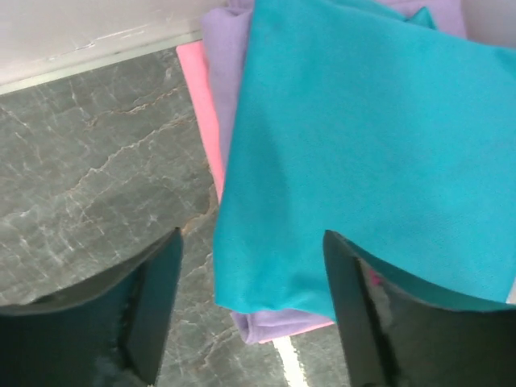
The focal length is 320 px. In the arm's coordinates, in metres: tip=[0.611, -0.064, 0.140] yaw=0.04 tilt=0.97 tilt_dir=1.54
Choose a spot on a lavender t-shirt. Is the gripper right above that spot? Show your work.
Lavender t-shirt: pixel (222, 48)
Where the gripper would land: (243, 234)
Gap right in the picture ≈ -0.015 m
Gap up in the picture ≈ 0.127 m
Picture right, in the arm's axes = (cos(yaw), sin(yaw)) = (cos(0.04), sin(0.04)) = (0.999, 0.040)
Picture up, in the arm's axes = (-sin(yaw), cos(yaw)) = (-0.040, 0.999)
Move = gap right × picture right + gap up × picture up = -0.015 × (0.999, 0.040) + 0.127 × (-0.040, 0.999) = (-0.020, 0.126) m
Target = tip + move = (0.611, -0.064) + (-0.020, 0.126) = (0.591, 0.062) m
Length of the move = √((-0.020)² + 0.126²) = 0.128 m
Lined up (within 0.02 m)? 0.128 ≥ 0.02, so no
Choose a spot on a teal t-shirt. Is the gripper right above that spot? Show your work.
Teal t-shirt: pixel (364, 161)
Where the gripper would land: (243, 234)
Gap right in the picture ≈ 0.079 m
Gap up in the picture ≈ 0.048 m
Picture right, in the arm's axes = (cos(yaw), sin(yaw)) = (cos(0.04), sin(0.04)) = (0.999, 0.040)
Picture up, in the arm's axes = (-sin(yaw), cos(yaw)) = (-0.040, 0.999)
Move = gap right × picture right + gap up × picture up = 0.079 × (0.999, 0.040) + 0.048 × (-0.040, 0.999) = (0.077, 0.051) m
Target = tip + move = (0.611, -0.064) + (0.077, 0.051) = (0.688, -0.013) m
Length of the move = √(0.077² + 0.051²) = 0.092 m
Lined up (within 0.02 m)? 0.092 ≥ 0.02, so no
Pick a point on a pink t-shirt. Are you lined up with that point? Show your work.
Pink t-shirt: pixel (193, 72)
Where the gripper would land: (243, 234)
Gap right in the picture ≈ -0.038 m
Gap up in the picture ≈ 0.128 m
Picture right, in the arm's axes = (cos(yaw), sin(yaw)) = (cos(0.04), sin(0.04)) = (0.999, 0.040)
Picture up, in the arm's axes = (-sin(yaw), cos(yaw)) = (-0.040, 0.999)
Move = gap right × picture right + gap up × picture up = -0.038 × (0.999, 0.040) + 0.128 × (-0.040, 0.999) = (-0.043, 0.126) m
Target = tip + move = (0.611, -0.064) + (-0.043, 0.126) = (0.568, 0.062) m
Length of the move = √((-0.043)² + 0.126²) = 0.133 m
Lined up (within 0.02 m)? 0.133 ≥ 0.02, so no
